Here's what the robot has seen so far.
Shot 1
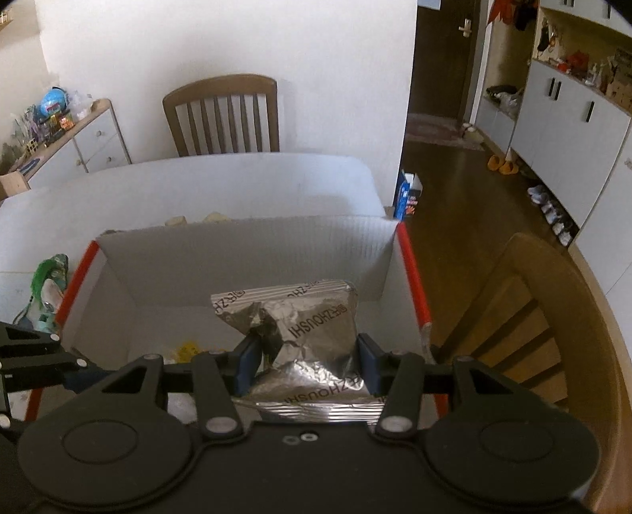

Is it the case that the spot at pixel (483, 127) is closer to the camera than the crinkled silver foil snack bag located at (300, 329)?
no
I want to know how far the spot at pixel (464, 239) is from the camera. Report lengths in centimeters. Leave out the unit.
141.0
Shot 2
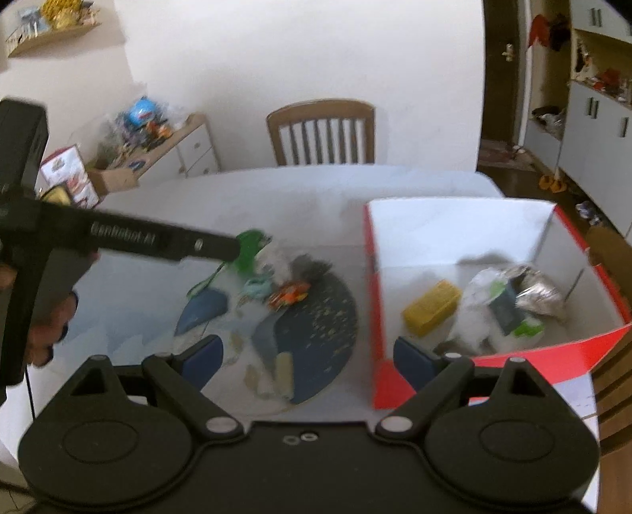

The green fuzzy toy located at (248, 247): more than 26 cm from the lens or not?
yes
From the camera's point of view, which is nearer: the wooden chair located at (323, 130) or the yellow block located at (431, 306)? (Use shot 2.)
yellow block
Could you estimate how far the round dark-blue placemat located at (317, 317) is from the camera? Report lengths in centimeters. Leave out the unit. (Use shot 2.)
35.9
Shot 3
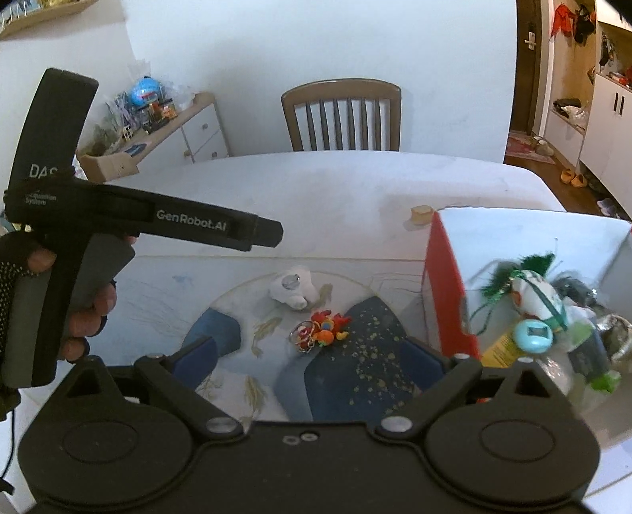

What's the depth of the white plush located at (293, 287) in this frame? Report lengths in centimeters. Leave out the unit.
31.0
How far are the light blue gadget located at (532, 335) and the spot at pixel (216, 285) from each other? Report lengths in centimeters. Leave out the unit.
35.1
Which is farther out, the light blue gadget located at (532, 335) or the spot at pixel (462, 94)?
spot at pixel (462, 94)
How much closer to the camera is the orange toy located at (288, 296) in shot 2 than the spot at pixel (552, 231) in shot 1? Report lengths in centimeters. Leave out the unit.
110.9
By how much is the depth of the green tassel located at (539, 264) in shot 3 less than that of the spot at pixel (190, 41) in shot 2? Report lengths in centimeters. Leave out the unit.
71.2
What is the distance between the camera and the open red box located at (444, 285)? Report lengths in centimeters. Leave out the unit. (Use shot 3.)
21.9
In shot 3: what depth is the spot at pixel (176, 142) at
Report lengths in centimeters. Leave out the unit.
87.7
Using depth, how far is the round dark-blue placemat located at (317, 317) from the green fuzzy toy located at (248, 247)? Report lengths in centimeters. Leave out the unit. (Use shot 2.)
13.9
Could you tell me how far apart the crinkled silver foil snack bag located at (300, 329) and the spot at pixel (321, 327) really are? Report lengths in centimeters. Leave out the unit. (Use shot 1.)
0.9
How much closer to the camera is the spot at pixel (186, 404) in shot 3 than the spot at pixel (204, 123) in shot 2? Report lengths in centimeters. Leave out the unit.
114.0
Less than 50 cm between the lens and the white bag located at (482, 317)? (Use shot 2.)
yes
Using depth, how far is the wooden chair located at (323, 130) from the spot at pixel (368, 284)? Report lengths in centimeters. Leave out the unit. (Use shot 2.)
100.0
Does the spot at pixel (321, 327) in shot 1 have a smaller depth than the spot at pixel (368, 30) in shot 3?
yes
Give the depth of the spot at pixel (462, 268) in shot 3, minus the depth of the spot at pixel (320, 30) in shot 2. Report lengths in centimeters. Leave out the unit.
-66.6
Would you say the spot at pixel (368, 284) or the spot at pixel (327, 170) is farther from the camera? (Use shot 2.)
spot at pixel (327, 170)
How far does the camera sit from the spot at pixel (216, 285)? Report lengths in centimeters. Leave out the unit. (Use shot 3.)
36.1
